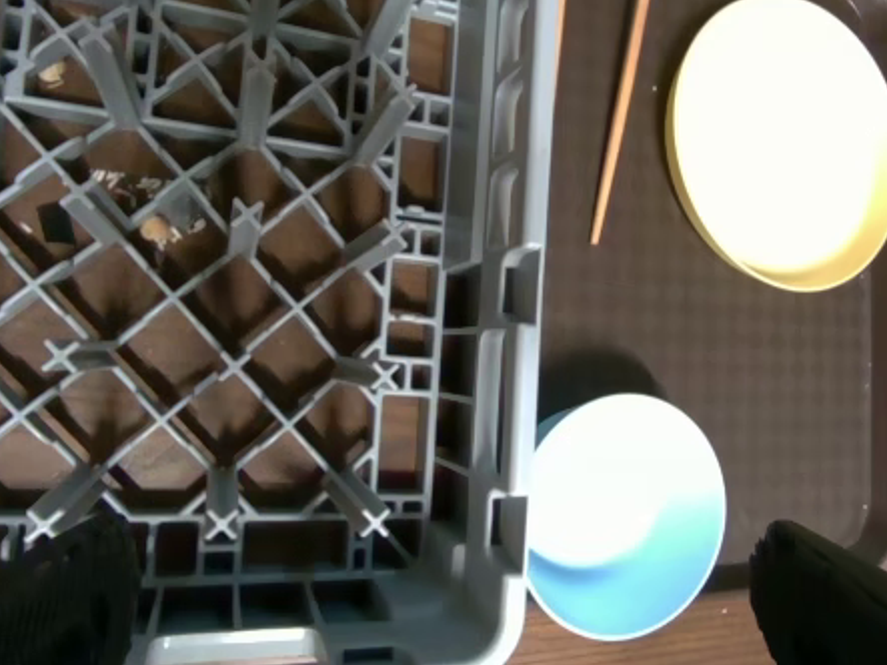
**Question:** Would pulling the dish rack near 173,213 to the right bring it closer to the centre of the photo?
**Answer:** Yes

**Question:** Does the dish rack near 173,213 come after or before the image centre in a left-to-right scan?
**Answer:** Before

